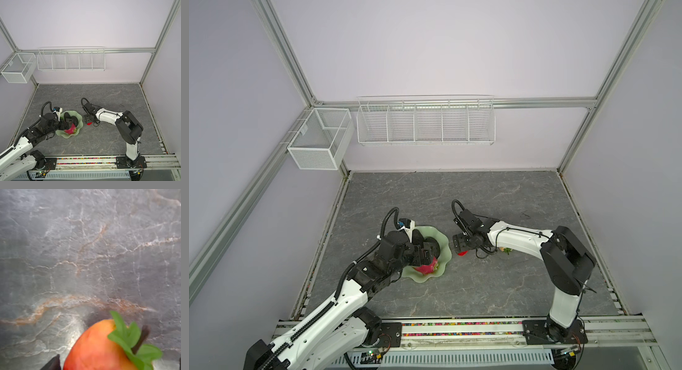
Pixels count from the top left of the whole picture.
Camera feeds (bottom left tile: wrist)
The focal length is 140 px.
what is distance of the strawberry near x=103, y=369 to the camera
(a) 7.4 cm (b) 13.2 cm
(a) 7.4 cm
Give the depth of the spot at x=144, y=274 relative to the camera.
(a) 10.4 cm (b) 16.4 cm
(a) 10.4 cm
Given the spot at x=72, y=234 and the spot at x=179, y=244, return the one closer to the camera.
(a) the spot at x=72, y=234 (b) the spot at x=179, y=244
(b) the spot at x=179, y=244
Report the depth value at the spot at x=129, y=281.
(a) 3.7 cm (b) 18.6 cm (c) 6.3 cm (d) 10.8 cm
(d) 10.8 cm
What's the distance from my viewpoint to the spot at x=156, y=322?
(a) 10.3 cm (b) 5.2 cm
(a) 10.3 cm
